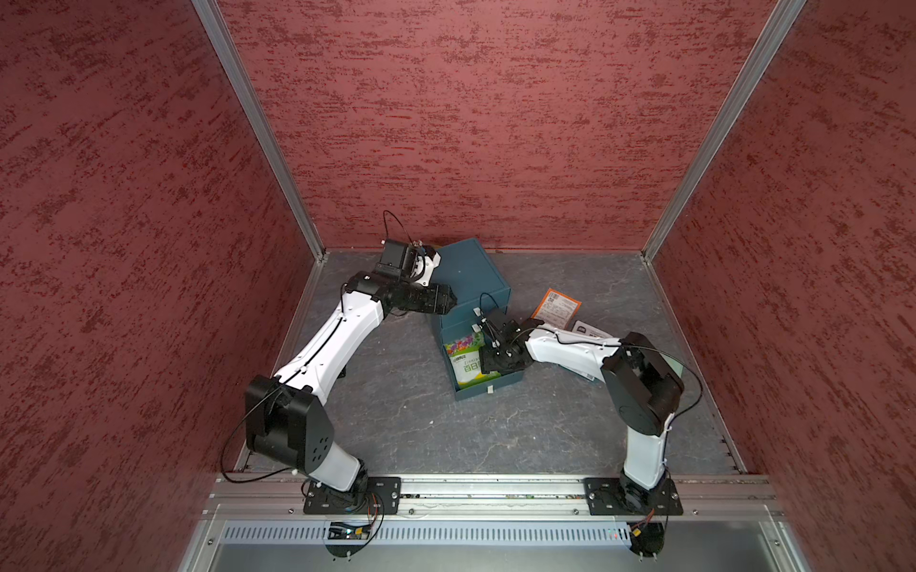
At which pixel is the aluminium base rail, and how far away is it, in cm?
(427, 498), 76.7 cm
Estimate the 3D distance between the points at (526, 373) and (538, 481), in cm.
25.7
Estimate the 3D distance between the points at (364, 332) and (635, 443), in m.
0.490
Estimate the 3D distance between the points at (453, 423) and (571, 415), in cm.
29.8
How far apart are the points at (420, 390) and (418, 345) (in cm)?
13.5
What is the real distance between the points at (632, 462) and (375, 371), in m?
0.644
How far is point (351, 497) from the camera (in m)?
0.653
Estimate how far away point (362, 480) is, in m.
0.665
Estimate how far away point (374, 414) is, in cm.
87.0
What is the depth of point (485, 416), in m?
0.869
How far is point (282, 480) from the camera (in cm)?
78.3
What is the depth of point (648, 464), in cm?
59.4
